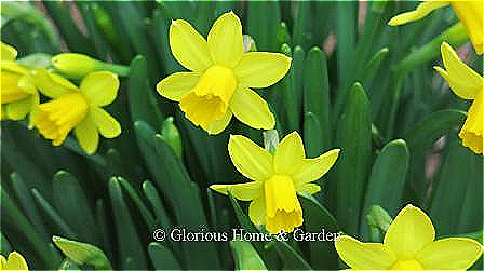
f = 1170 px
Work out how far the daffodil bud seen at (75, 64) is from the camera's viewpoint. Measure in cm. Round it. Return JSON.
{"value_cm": 62}

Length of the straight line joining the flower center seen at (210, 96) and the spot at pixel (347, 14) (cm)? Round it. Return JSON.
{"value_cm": 19}

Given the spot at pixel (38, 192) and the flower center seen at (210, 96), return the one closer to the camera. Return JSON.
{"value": "flower center seen at (210, 96)"}

